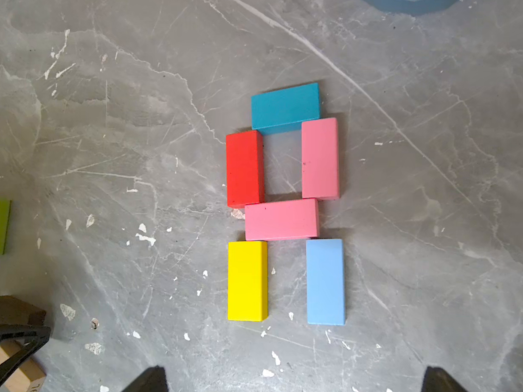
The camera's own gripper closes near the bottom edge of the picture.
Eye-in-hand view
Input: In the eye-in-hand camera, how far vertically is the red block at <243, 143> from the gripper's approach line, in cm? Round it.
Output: 3 centimetres up
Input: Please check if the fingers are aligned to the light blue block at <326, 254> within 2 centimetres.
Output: no
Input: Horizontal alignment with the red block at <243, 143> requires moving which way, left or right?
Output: left
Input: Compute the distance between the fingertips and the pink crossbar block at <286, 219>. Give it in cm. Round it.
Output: approx. 15 centimetres
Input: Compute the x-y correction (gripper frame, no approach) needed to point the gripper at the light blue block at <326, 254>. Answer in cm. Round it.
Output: 3 centimetres right, 3 centimetres down
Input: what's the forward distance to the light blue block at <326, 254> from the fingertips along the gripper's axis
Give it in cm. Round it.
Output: approx. 13 centimetres
